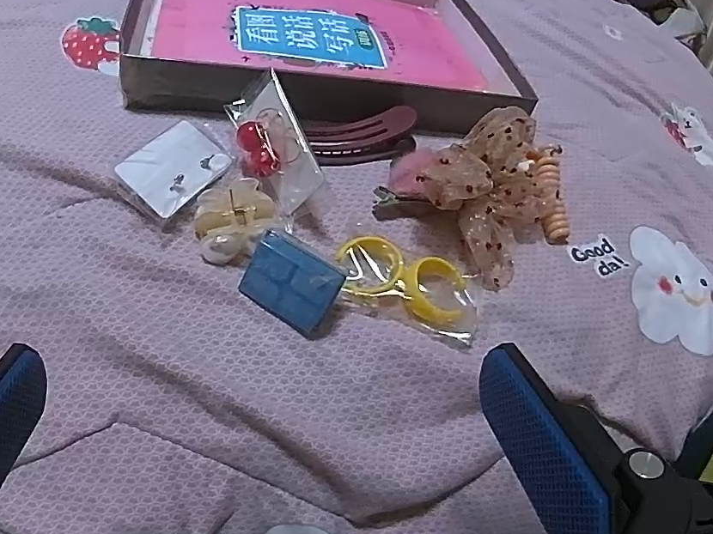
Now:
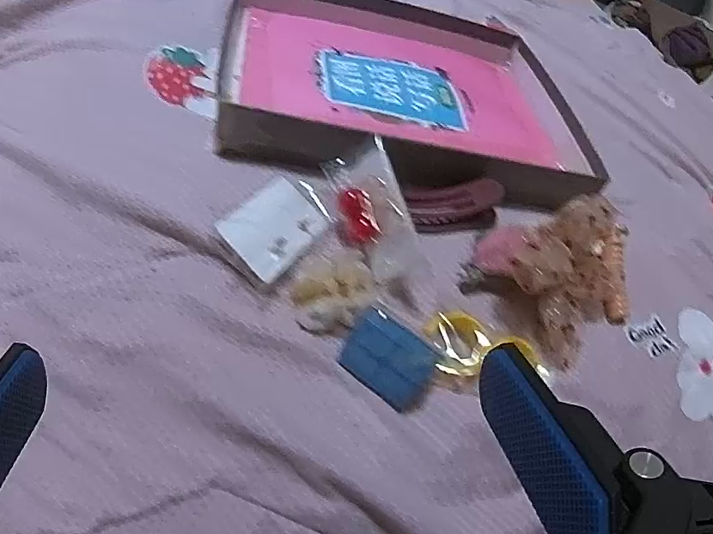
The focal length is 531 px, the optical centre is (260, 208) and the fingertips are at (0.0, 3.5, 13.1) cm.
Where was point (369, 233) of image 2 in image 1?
[269, 164]
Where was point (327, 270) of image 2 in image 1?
[226, 201]
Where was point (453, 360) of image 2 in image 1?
[365, 284]
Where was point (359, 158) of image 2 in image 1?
[256, 93]
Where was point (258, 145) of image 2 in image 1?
[164, 95]
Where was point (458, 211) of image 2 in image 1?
[370, 140]
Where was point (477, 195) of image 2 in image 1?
[390, 122]
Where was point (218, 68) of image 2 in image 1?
[123, 27]
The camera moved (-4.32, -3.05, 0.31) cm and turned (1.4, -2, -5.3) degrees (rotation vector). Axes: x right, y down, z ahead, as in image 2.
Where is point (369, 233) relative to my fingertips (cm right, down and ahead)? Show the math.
In image 1: (269, 164)
Lens distortion: small
Corrected for the turn = (269, 164) rotated by (-1.4, 2, 5.3) degrees = (291, 179)
Shift in x = 291 - 369 = -78 px
Pixels from centre = 291 - 260 = 31 px
Depth = (focal length × move right - pixels from centre × move ahead) / shift = (531 × (-4.32) - 31 × 0.31) / (-78) = (-2293.92 - 9.61) / (-78) = -2303.53 / (-78) = 29.5 cm
Right of the camera = (x - centre x) × depth / focal length = (369 - 260) × 29.5 / 531 = 6.1 cm
Down from the camera = (y - centre y) × depth / focal length = (233 - 208) × 29.5 / 531 = 1.4 cm
From the fingertips = (right, down, depth) - fingertips = (6.1, 1.4, 29.5) - (0.0, 3.5, 13.1) = (6.1, -2.1, 16.4) cm
Between the fingers? no
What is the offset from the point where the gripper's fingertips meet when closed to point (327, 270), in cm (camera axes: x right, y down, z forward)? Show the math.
In image 1: (226, 201)
Lens distortion: small
Corrected for the turn = (226, 201) rotated by (-1.4, 2, 5.3) degrees = (245, 212)
Shift in x = 245 - 327 = -82 px
Pixels from centre = 245 - 260 = -15 px
Depth = (focal length × move right - pixels from centre × move ahead) / shift = (531 × (-4.32) - (-15) × 0.31) / (-82) = (-2293.92 - (-4.65)) / (-82) = -2289.27 / (-82) = 27.9 cm
Right of the camera = (x - centre x) × depth / focal length = (327 - 260) × 27.9 / 531 = 3.5 cm
Down from the camera = (y - centre y) × depth / focal length = (270 - 208) × 27.9 / 531 = 3.3 cm
From the fingertips = (right, down, depth) - fingertips = (3.5, 3.3, 27.9) - (0.0, 3.5, 13.1) = (3.5, -0.2, 14.8) cm
Between the fingers? no
